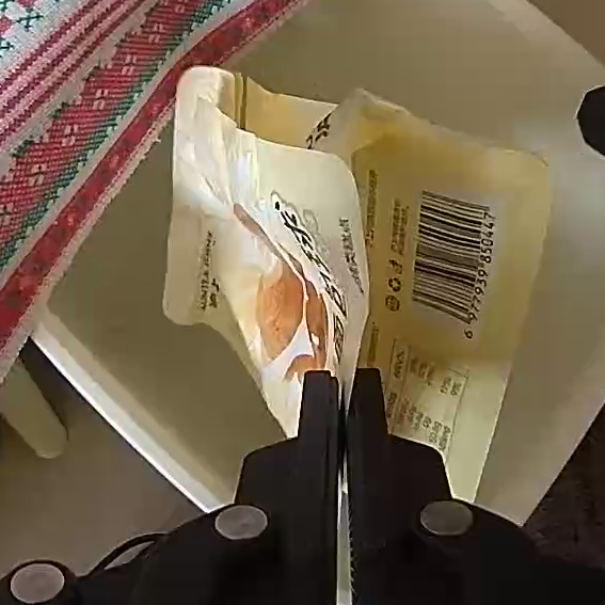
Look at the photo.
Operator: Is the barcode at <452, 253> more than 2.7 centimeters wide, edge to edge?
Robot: no
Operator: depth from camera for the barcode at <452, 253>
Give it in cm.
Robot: roughly 14 centimeters
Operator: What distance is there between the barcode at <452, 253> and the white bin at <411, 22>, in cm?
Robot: roughly 19 centimeters
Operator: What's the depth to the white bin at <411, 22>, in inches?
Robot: roughly 12 inches
